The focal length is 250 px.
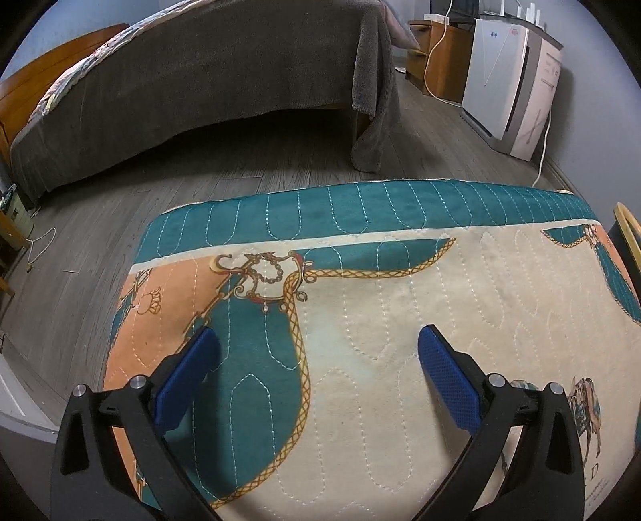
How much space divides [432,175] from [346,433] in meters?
0.647

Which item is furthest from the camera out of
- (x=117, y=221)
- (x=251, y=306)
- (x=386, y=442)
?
(x=117, y=221)

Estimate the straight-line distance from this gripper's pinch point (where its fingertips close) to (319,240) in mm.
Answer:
49

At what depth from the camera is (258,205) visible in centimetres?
15.3

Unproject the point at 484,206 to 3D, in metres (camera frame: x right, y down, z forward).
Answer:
(0.127, -0.043, 0.153)

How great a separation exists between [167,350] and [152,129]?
0.727 metres

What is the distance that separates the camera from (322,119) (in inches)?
30.47

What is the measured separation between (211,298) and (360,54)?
520 mm

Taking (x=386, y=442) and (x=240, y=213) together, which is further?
(x=240, y=213)

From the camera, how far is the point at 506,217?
14.9 centimetres

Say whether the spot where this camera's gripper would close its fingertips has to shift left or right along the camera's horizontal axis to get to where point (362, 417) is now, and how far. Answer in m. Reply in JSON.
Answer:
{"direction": "right", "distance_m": 0.019}

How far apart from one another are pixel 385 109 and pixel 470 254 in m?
0.485

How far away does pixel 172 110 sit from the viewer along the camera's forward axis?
48.6cm

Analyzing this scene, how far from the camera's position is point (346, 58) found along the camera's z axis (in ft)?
1.268

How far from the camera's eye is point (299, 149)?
0.647 m

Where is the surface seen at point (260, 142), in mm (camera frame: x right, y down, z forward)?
(-175, -368, 681)

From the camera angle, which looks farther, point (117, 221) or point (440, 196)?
point (117, 221)

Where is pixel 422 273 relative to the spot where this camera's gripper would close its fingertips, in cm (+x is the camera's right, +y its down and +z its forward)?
(5.8, -3.0, 0.0)

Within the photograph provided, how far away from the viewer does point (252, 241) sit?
0.137 metres

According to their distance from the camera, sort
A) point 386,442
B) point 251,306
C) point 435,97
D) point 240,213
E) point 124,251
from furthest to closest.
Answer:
point 435,97
point 124,251
point 240,213
point 251,306
point 386,442

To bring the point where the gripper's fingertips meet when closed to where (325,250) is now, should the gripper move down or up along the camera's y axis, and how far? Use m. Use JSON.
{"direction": "up", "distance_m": 0.043}

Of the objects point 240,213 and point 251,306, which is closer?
point 251,306

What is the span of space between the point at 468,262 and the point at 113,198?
903mm

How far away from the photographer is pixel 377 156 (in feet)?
1.849

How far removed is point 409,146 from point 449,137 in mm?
244

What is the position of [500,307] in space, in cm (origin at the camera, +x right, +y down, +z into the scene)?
(11.2, 2.8, 11.8)

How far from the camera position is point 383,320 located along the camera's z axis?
0.384 ft
